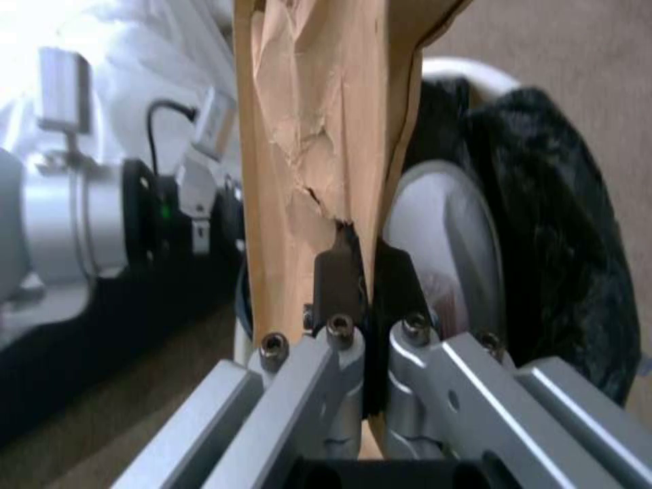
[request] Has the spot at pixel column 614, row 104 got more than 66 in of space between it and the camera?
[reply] No.
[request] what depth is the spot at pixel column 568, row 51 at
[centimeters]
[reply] 90.3 cm from the camera.
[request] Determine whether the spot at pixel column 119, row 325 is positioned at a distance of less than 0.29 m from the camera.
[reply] No.
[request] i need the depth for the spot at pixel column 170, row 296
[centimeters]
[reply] Somewhere near 60.5 cm.
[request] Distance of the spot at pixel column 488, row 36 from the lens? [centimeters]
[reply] It's roughly 102.2 cm from the lens.
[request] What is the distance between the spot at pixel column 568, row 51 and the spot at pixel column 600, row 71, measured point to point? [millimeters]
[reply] Roughly 95 mm in a straight line.
